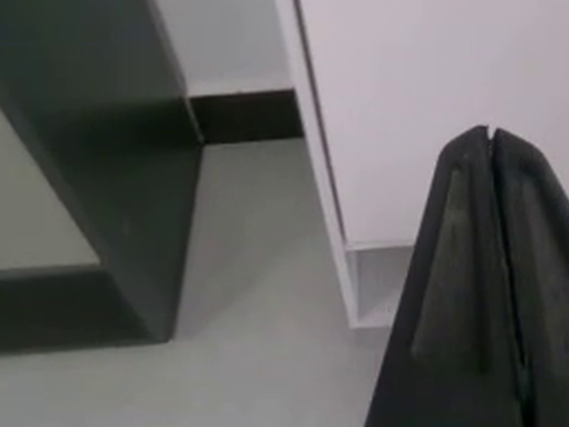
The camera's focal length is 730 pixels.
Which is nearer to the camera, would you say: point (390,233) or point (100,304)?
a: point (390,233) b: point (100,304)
a: point (390,233)
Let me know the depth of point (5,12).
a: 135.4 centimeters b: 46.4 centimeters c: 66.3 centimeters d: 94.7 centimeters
b: 46.4 centimeters
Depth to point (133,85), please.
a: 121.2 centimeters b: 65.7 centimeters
b: 65.7 centimeters
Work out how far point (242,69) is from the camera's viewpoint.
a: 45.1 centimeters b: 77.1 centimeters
b: 77.1 centimeters
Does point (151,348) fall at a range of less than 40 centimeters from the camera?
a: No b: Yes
a: No
